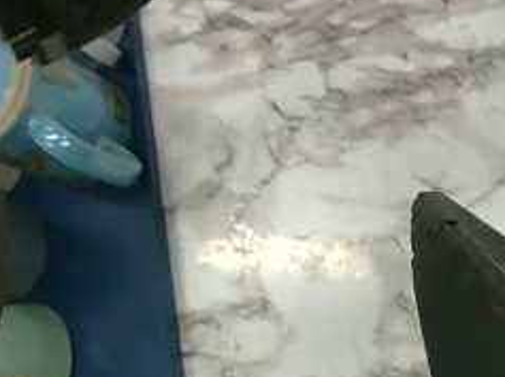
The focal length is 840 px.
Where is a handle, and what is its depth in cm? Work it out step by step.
Pixel: (101, 160)
Endpoints: (29, 132), (139, 173)
Apparent span = √((139 − 29)² + (173 − 132)²) = 117 px
Real span ≈ 7.8 cm
Depth = focal length × real span / apparent span = 840 × 7.8 / 117 = 56.0 cm
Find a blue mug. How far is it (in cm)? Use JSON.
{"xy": [54, 118], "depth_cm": 52.9}
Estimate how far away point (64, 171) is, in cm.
56.3
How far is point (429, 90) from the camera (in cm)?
51.1
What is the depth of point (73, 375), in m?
0.564
